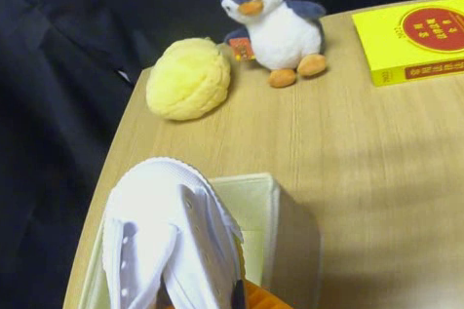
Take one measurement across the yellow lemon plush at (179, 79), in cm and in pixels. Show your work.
True size ≈ 13.9 cm
Edges: (147, 79), (229, 79)
Size in pixels = 229 - 147 = 82 px
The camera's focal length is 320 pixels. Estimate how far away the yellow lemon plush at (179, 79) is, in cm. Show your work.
Depth = focal length · true size / size in pixels = 320 · 13.9 / 82 = 54.2 cm
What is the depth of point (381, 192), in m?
0.347
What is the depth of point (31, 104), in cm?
86.3
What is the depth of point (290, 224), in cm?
25.4
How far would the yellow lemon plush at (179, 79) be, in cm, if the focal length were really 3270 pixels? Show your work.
Depth = focal length · true size / size in pixels = 3270 · 13.9 / 82 = 554.3 cm
